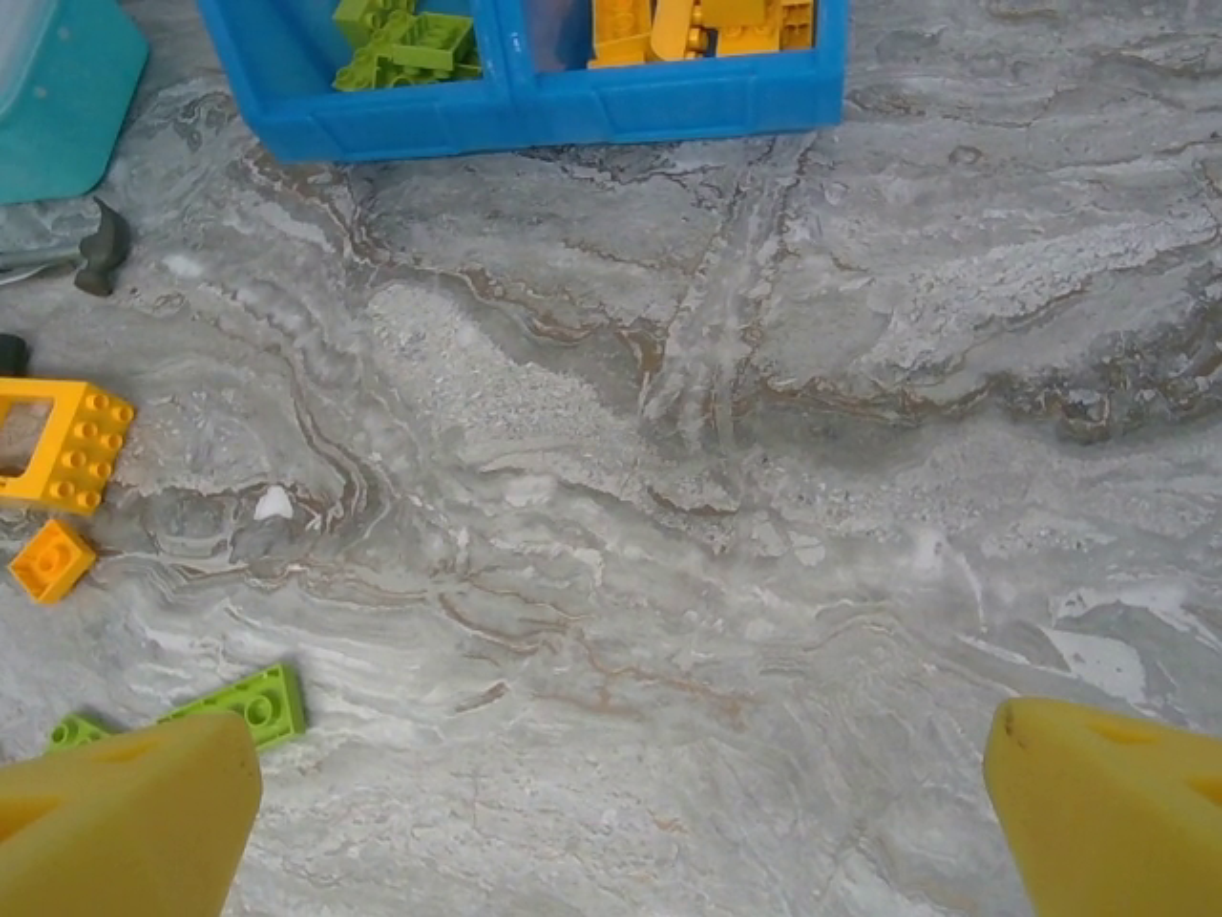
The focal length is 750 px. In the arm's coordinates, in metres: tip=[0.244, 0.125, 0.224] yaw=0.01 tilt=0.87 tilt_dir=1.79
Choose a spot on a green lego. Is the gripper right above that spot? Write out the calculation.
Green lego: at (264, 698)
Going straight down, the gripper lands at: (752, 763)
Error right in the picture ≈ -0.205 m
Error up in the picture ≈ 0.029 m
Picture right, in the arm's axes = (cos(yaw), sin(yaw)) = (cos(0.01), sin(0.01)) = (1.000, 0.010)
Picture up, in the arm's axes = (-sin(yaw), cos(yaw)) = (-0.010, 1.000)
Move = error right × picture right + error up × picture up = -0.205 × (1.000, 0.010) + 0.029 × (-0.010, 1.000) = (-0.205, 0.027) m
New position = tip + move = (0.244, 0.125) + (-0.205, 0.027) = (0.039, 0.152) m
Length of the move = √((-0.205)² + 0.027²) = 0.207 m
Lined up (within 0.02 m)? 0.207 ≥ 0.02, so no
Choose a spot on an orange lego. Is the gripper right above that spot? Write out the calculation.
Orange lego: at (65, 476)
Going straight down, the gripper lands at: (752, 763)
Error right in the picture ≈ -0.329 m
Error up in the picture ≈ 0.138 m
Picture right, in the arm's axes = (cos(yaw), sin(yaw)) = (cos(0.01), sin(0.01)) = (1.000, 0.010)
Picture up, in the arm's axes = (-sin(yaw), cos(yaw)) = (-0.010, 1.000)
Move = error right × picture right + error up × picture up = -0.329 × (1.000, 0.010) + 0.138 × (-0.010, 1.000) = (-0.330, 0.135) m
New position = tip + move = (0.244, 0.125) + (-0.330, 0.135) = (-0.086, 0.260) m
Length of the move = √((-0.330)² + 0.135²) = 0.357 m
Lined up (within 0.02 m)? 0.357 ≥ 0.02, so no
